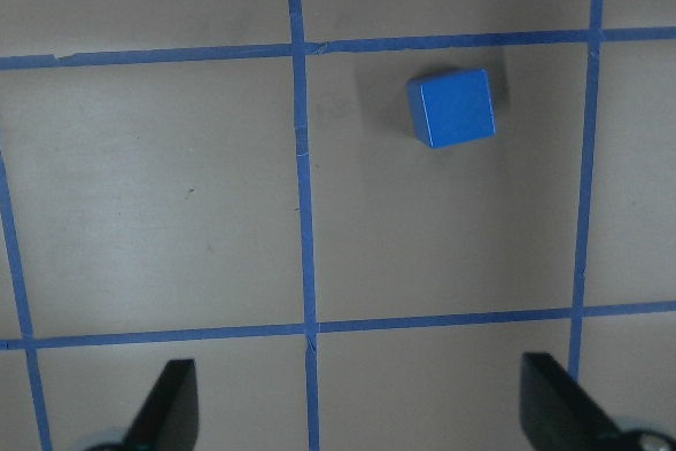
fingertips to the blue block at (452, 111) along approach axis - 0.235m
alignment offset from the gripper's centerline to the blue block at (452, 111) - right: 0.086m; up: 0.078m
